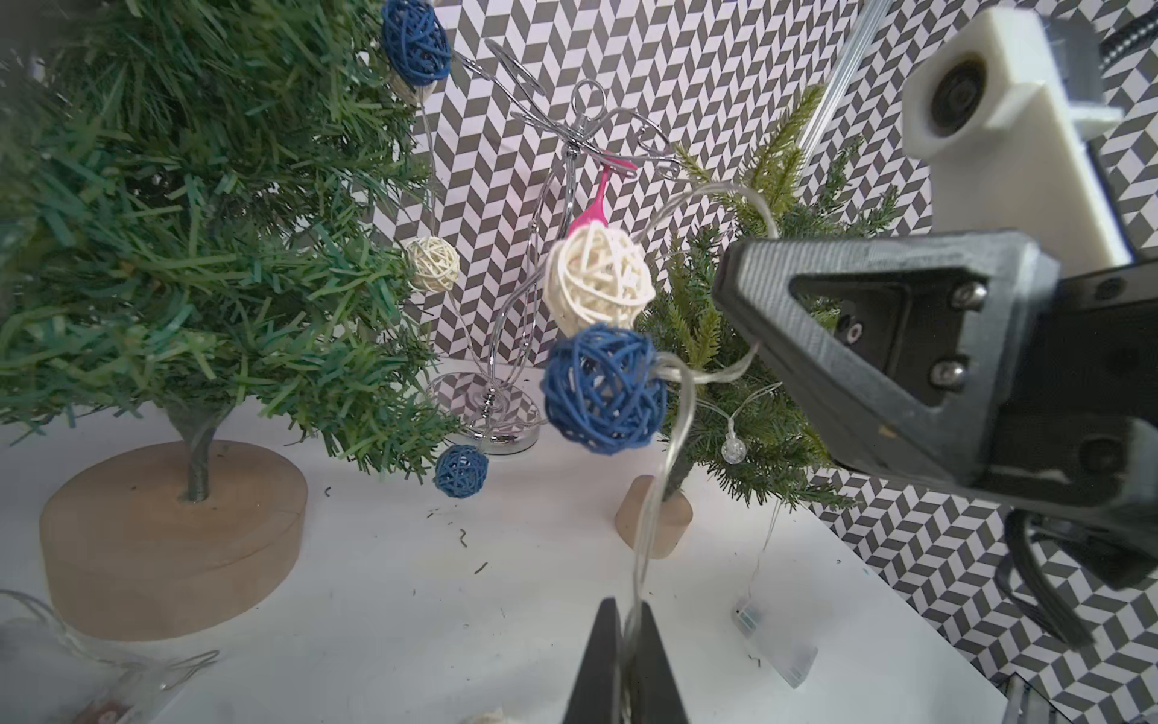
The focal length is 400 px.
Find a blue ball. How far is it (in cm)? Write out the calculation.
Pixel: (416, 43)
Edges: (385, 52), (442, 28)
Size in pixels = √((442 − 385)² + (52 − 28)²) = 62 px
Actual size ≈ 2.7 cm
Distance from the camera = focal length × actual size ÷ size in pixels = 400 × 2.7 ÷ 62 = 17.4 cm
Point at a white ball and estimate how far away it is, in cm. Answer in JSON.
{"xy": [432, 252], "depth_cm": 23.3}
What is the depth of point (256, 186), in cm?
16.6
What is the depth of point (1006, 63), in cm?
12.1
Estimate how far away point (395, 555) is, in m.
0.327
